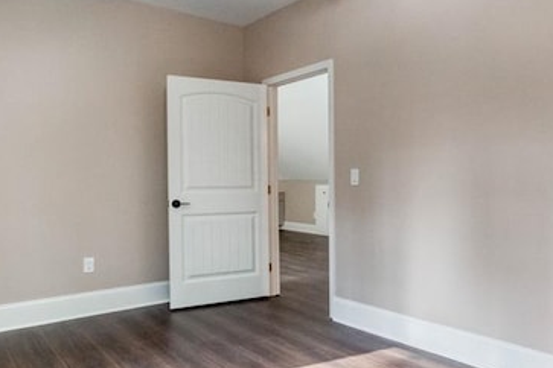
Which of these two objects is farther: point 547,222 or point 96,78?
point 96,78

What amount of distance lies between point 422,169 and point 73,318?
2.97 meters

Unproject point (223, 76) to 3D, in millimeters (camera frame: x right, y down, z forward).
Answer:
(-508, -1067, 4927)

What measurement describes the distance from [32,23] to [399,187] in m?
3.06

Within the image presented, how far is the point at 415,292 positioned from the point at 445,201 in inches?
25.9

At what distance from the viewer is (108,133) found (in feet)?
14.2

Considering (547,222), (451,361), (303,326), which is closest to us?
(547,222)

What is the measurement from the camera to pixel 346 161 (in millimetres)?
3731

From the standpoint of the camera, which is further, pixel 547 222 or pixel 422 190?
pixel 422 190

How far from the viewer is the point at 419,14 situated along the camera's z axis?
10.0 feet

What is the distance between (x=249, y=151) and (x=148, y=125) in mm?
907

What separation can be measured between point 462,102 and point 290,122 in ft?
15.6

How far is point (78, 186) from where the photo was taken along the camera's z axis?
4217 mm

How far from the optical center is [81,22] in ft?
13.7

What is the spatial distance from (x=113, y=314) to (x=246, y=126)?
1.93 meters

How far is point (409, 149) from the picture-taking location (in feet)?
10.4

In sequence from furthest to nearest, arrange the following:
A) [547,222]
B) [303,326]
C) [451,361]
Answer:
[303,326] → [451,361] → [547,222]

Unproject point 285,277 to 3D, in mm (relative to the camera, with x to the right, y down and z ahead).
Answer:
(122, 1019, 5464)

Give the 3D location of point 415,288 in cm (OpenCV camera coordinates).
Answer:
(91, 68, 316)

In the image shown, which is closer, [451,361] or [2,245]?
[451,361]

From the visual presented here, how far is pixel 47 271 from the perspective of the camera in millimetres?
4116

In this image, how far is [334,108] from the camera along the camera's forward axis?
12.5 ft

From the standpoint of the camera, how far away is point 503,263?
261cm
